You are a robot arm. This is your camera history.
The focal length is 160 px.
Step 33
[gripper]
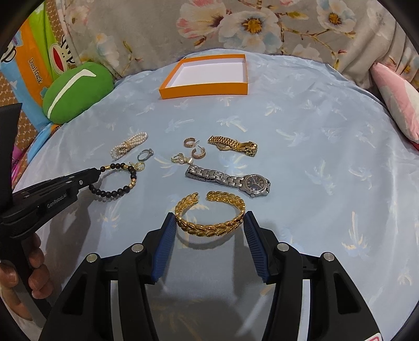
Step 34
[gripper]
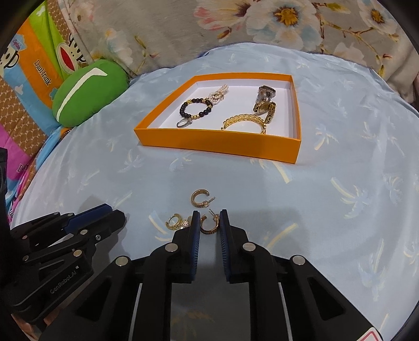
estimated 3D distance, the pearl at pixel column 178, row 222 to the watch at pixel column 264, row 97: 21.0 centimetres
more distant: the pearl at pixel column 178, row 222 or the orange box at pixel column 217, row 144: the orange box
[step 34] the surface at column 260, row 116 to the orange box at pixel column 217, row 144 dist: 9.3 centimetres
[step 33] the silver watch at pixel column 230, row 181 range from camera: 16.7 centimetres
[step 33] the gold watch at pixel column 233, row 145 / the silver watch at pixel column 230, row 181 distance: 5.6 centimetres
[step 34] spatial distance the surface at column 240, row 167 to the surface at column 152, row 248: 11.3 centimetres
